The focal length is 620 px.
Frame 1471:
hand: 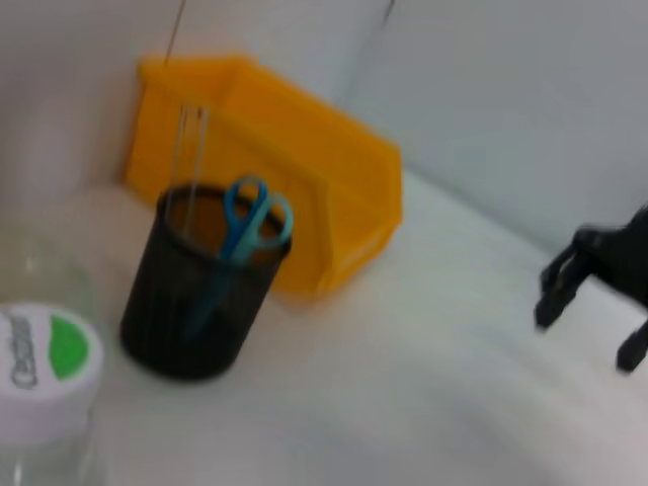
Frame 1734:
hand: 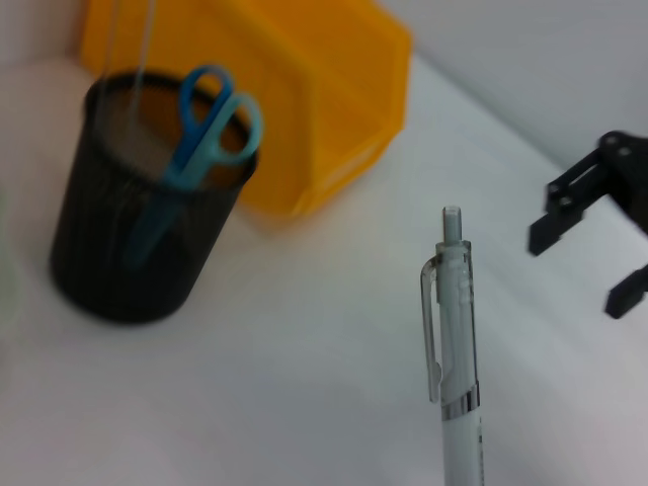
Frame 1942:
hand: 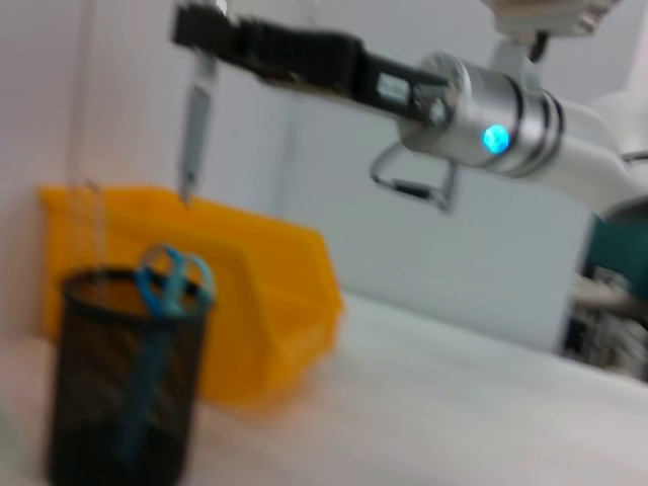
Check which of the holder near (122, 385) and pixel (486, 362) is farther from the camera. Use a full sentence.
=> Checking the holder near (122, 385) against pixel (486, 362), the farther from the camera turns out to be pixel (486, 362).
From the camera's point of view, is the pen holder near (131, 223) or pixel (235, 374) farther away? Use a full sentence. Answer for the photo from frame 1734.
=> Out of pixel (235, 374) and the pen holder near (131, 223), the one further from the camera is pixel (235, 374).
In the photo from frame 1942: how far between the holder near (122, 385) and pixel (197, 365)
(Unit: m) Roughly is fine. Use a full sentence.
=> A string stretched from the holder near (122, 385) to pixel (197, 365) would measure 0.04m.
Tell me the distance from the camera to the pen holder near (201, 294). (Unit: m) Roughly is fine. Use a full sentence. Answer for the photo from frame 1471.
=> Looking through the camera, the pen holder near (201, 294) is about 0.35m away.
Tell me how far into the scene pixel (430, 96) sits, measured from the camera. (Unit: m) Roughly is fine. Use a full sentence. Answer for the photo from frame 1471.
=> As far as I can tell, pixel (430, 96) is 0.82m from the camera.
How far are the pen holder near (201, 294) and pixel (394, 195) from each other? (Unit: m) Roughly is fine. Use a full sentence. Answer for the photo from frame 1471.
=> Taking depth into account, the pen holder near (201, 294) and pixel (394, 195) are 0.25m apart.
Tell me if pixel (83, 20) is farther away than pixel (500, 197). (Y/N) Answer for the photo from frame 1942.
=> N
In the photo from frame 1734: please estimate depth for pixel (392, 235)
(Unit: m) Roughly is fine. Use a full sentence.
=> The distance between the lens and pixel (392, 235) is 0.49m.
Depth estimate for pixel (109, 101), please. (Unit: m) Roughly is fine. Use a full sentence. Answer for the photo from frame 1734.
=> In camera coordinates, pixel (109, 101) has a depth of 0.30m.
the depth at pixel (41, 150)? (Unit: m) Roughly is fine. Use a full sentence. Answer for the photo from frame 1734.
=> Looking through the camera, pixel (41, 150) is about 0.39m away.
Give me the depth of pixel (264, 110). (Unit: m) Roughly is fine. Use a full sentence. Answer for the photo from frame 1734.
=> From where the picture was taken, pixel (264, 110) is about 0.38m away.
